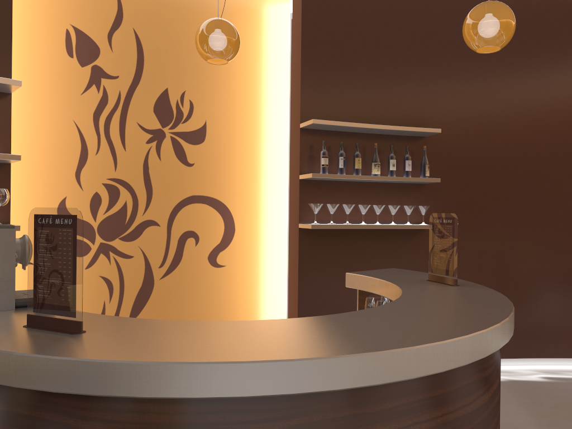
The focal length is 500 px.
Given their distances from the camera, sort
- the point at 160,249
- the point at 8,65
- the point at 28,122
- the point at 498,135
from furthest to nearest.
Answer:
the point at 498,135 > the point at 160,249 > the point at 28,122 > the point at 8,65

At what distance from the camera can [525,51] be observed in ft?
15.9

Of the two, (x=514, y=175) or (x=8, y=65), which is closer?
(x=8, y=65)

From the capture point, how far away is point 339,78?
14.6ft

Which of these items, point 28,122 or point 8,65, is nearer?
point 8,65

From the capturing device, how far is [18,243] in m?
2.09

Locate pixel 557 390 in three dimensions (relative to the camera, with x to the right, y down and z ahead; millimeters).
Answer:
(2345, 1519, 4282)

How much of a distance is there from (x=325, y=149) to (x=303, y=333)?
2.74 m

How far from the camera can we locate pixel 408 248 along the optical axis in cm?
466

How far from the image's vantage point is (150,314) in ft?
14.5

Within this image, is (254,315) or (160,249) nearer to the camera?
(160,249)

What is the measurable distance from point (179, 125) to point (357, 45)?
1.78 meters

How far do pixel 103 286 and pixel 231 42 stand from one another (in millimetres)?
2332

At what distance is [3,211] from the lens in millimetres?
3134

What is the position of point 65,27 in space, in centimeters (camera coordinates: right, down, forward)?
(-180, -152, 403)

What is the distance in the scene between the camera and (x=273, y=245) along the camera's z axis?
16.6 feet

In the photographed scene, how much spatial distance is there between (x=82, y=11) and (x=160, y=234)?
1.97 metres

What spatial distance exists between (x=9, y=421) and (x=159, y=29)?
3728 millimetres

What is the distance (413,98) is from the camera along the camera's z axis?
184 inches

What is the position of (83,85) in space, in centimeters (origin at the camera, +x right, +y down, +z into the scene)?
(-168, -107, 410)

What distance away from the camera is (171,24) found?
14.7ft

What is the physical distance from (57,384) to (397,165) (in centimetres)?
379

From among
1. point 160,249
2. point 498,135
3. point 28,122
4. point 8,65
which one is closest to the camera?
point 8,65
